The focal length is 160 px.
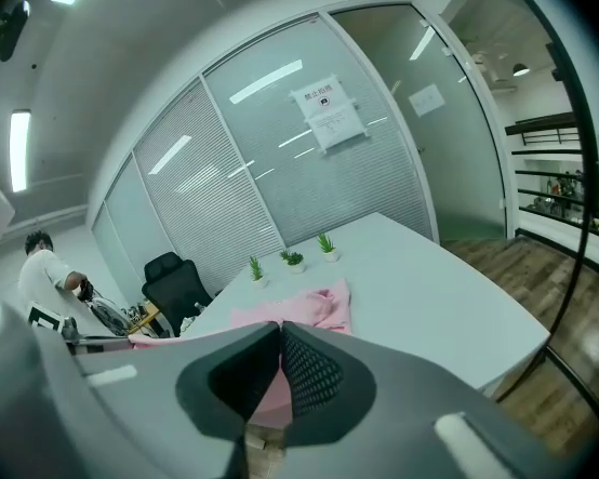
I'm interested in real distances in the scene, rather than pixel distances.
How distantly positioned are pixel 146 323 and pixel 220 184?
4.517 feet

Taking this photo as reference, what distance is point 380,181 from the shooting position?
1029 mm

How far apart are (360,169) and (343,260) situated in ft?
2.350

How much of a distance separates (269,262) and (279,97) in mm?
1143

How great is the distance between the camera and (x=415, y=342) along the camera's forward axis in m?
0.221

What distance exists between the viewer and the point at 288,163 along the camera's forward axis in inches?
42.09

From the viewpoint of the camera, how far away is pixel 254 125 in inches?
39.61

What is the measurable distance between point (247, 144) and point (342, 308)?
3.924ft

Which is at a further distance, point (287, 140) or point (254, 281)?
point (287, 140)

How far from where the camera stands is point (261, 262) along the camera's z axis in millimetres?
1129

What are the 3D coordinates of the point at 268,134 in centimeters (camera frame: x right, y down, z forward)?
(-20.2, -73.6, 102.0)

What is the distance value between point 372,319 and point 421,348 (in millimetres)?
116

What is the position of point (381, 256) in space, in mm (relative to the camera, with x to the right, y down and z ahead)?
(272, 56, 519)

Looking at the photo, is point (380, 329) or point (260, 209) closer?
point (380, 329)

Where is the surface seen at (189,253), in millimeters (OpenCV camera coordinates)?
(-1074, 135, 1394)

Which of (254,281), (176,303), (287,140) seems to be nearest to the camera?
(254,281)

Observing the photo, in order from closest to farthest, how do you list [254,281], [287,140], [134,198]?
[254,281], [287,140], [134,198]

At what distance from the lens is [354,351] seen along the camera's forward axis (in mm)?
66

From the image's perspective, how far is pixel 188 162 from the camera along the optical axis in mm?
1130

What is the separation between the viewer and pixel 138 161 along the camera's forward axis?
1175 millimetres

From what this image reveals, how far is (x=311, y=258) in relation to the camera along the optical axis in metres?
0.777

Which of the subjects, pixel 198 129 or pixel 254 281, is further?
pixel 198 129

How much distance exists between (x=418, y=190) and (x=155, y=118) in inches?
92.36
